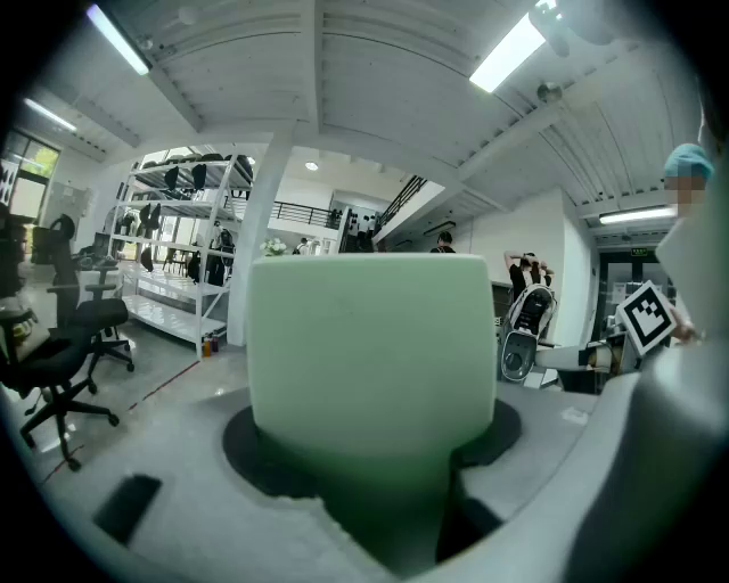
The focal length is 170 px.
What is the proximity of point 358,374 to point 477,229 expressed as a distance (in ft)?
13.290

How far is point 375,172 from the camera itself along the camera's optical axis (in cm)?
757.1

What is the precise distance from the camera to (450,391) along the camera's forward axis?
0.224 ft

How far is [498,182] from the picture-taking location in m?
2.021

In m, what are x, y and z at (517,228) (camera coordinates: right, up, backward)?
(2.466, 1.009, -2.222)

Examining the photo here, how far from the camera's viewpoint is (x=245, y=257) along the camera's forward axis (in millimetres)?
1630

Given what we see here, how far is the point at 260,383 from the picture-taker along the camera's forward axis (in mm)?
69

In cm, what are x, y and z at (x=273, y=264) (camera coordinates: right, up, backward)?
(-4.3, 1.1, -7.2)

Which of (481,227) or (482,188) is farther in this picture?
(481,227)

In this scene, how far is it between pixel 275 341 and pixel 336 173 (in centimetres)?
927.0

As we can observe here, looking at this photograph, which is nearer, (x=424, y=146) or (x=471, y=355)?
(x=471, y=355)

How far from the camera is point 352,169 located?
7.354 metres

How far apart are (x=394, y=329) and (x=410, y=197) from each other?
15.970ft

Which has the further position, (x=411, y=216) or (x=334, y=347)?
(x=411, y=216)

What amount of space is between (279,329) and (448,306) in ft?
0.244

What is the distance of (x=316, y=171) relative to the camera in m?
7.110

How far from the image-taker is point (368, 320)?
0.070m

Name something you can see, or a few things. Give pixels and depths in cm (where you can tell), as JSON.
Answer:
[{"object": "white metal shelving rack", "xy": [175, 319]}, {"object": "grey floor", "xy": [172, 394]}, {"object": "pale green flat board", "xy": [371, 342], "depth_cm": 6.9}]
